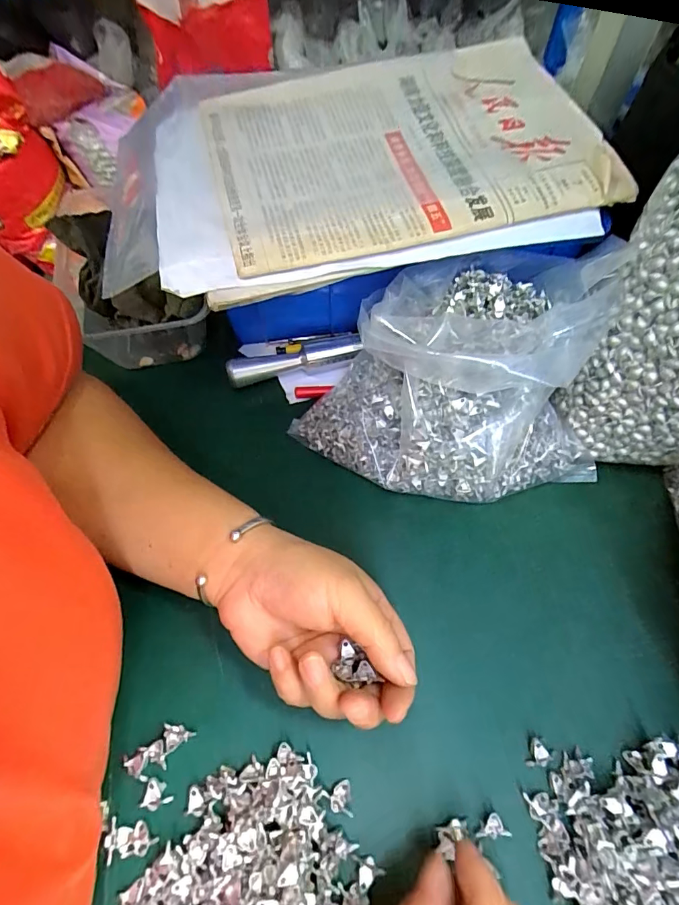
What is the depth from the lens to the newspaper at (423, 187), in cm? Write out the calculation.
Edge pixels: (155, 229), (611, 145)
Real span parallel to the image plane: about 34.3 cm
Span in pixels = sqrt((611 - 155)^2 + (229 - 145)^2) = 464 px
Focal length: about 450 px
Depth = focal length * real span / span in pixels = 450 * 34.3 / 464 = 33.3 cm
